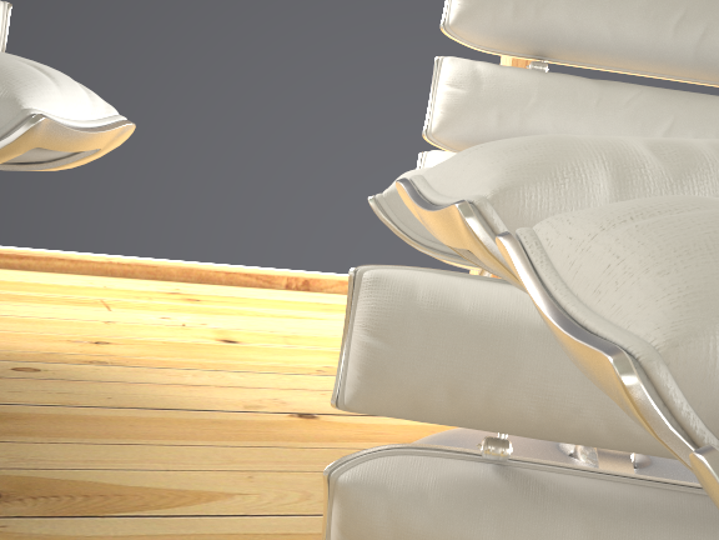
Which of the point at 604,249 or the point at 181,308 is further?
the point at 181,308

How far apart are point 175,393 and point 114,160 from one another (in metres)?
0.98

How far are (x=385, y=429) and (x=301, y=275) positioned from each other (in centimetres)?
110

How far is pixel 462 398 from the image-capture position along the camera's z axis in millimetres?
885

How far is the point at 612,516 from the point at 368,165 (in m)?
1.76

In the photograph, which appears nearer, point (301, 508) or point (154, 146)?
point (301, 508)

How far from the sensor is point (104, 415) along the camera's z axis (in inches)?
57.1

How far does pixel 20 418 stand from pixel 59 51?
1.18 metres

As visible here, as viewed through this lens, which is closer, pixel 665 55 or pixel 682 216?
pixel 682 216

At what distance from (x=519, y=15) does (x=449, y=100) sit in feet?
0.51

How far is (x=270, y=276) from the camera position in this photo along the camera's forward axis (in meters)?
2.57

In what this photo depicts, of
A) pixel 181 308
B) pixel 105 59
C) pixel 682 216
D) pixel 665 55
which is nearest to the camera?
pixel 682 216

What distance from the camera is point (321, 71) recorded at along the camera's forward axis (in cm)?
254

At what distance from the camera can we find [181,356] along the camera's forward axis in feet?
5.95

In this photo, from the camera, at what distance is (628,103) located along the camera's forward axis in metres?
1.45

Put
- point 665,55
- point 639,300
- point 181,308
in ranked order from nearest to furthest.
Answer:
point 639,300 < point 665,55 < point 181,308

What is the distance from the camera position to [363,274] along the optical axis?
0.92 meters

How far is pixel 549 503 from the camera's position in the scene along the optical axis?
931 mm

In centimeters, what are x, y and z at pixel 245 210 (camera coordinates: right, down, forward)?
(-26, -13, 254)

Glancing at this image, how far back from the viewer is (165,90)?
96.3 inches

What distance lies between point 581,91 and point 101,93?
1.28m

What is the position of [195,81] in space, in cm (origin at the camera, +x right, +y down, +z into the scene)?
(-36, -41, 246)

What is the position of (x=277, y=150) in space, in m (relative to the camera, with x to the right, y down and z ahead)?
(-0.18, -0.27, 2.54)
